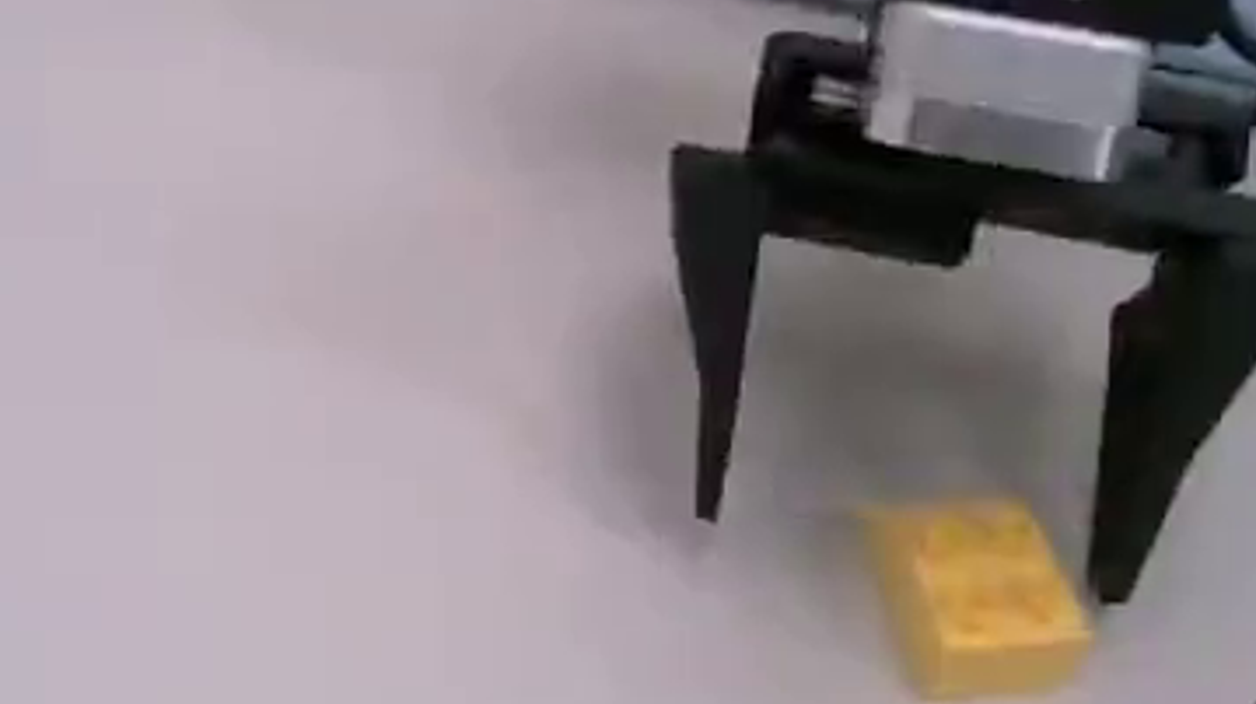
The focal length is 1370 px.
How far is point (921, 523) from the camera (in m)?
0.30
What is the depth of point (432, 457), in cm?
33.0
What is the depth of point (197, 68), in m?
0.45
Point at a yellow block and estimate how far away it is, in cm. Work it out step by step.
Location: (988, 618)
Opposite edges: (969, 501), (992, 692)
Size in pixels = sqrt((992 - 969)^2 + (692 - 501)^2) = 192 px
True size: about 4.2 cm
Depth = focal length * true size / size in pixels = 1370 * 4.2 / 192 = 30.0 cm
